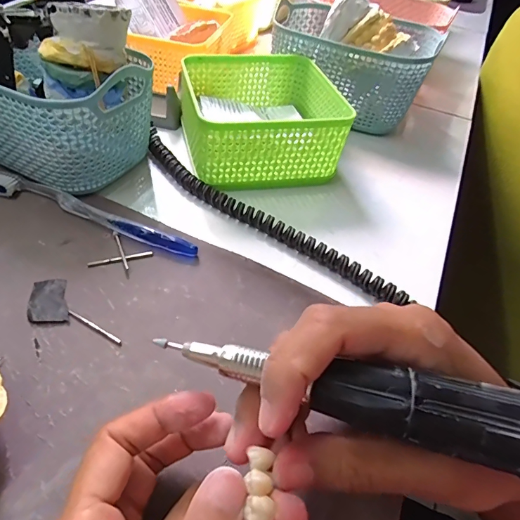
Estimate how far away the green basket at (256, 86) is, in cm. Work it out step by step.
Endpoints: (180, 117), (355, 117)
Physical size ≈ 16.2 cm
Size in the image = 355 − 180 = 175 px
Focal length ≈ 390 px
Distance from the camera = focal length × physical size ÷ size in the image = 390 × 16.2 ÷ 175 = 36.1 cm
